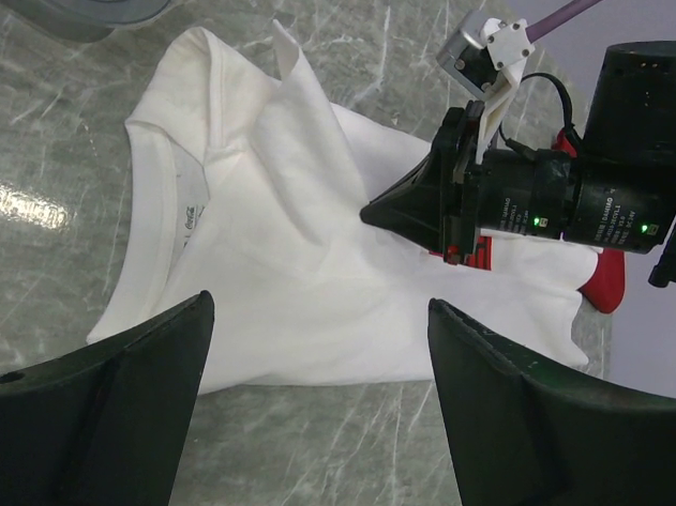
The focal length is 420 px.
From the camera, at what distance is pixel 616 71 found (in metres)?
0.224

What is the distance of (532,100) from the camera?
2.084 feet

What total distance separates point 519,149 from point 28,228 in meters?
0.312

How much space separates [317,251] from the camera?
0.372 meters

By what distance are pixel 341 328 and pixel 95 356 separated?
295mm

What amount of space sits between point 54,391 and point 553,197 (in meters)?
0.275

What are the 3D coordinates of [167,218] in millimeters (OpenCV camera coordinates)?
(-121, -24, 297)

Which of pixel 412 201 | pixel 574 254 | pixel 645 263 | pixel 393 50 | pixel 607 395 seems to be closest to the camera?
pixel 607 395

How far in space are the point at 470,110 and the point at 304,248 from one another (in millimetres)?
171

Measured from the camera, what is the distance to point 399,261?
42.4 cm

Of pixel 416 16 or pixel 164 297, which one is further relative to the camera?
pixel 416 16

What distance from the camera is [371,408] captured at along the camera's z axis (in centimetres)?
39.9

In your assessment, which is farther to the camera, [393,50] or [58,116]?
[393,50]

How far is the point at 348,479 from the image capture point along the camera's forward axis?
1.237 ft

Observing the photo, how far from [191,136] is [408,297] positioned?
0.258 meters

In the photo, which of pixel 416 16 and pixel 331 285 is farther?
pixel 416 16

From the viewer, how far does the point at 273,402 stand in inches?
13.28

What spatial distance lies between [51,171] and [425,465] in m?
0.426

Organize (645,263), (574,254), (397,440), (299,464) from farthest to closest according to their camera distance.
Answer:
(645,263) > (574,254) > (397,440) > (299,464)

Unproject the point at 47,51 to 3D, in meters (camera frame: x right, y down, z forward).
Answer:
(-0.183, -0.127, 0.261)

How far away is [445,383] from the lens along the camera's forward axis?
12.4 cm

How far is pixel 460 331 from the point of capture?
0.111 m

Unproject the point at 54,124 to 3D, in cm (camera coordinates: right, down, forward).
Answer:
(-17.8, -8.1, 26.0)
